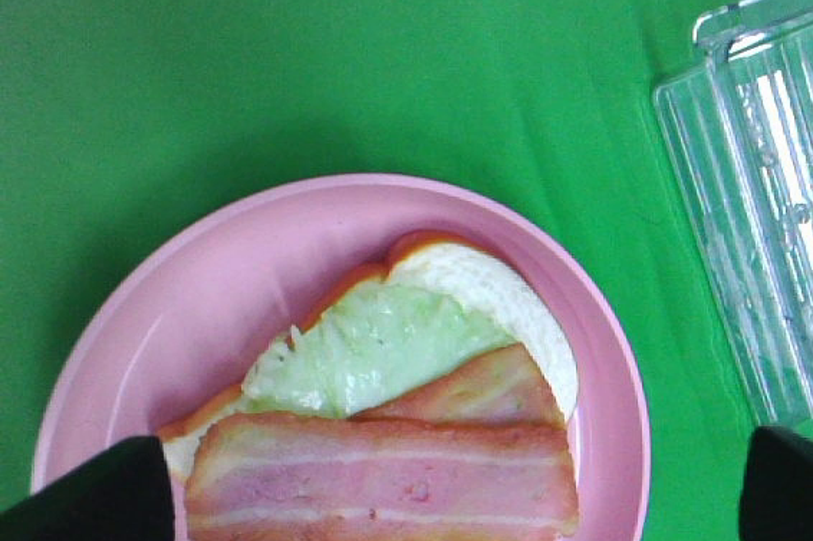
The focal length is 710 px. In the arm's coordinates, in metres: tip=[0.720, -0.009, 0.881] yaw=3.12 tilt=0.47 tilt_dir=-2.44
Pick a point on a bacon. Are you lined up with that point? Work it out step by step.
Bacon: pixel (298, 485)
Where the gripper would land: (319, 372)
Offset right in the picture ≈ -0.007 m
Offset up in the picture ≈ -0.036 m
Picture right, in the arm's axes = (cos(yaw), sin(yaw)) = (cos(3.12), sin(3.12)) = (-1.000, 0.022)
Picture up, in the arm's axes = (-sin(yaw), cos(yaw)) = (-0.022, -1.000)
Move = offset right * picture right + offset up * picture up = -0.007 * (-1.000, 0.022) + (-0.036) * (-0.022, -1.000) = (0.008, 0.036) m
Goal = tip + move = (0.720, -0.009) + (0.008, 0.036) = (0.728, 0.027) m
Distance to move = sqrt(0.008^2 + 0.036^2) = 0.037 m
Lined up (within 0.02 m)? 0.037 >= 0.02, so no
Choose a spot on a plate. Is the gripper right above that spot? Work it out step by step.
Plate: pixel (187, 323)
Where the gripper would land: (319, 372)
Offset right in the picture ≈ -0.039 m
Offset up in the picture ≈ 0.015 m
Picture right, in the arm's axes = (cos(yaw), sin(yaw)) = (cos(3.12), sin(3.12)) = (-1.000, 0.022)
Picture up, in the arm's axes = (-sin(yaw), cos(yaw)) = (-0.022, -1.000)
Move = offset right * picture right + offset up * picture up = -0.039 * (-1.000, 0.022) + 0.015 * (-0.022, -1.000) = (0.039, -0.016) m
Goal = tip + move = (0.720, -0.009) + (0.039, -0.016) = (0.759, -0.025) m
Distance to move = sqrt(0.039^2 + (-0.016)^2) = 0.042 m
Lined up (within 0.02 m)? 0.042 >= 0.02, so no
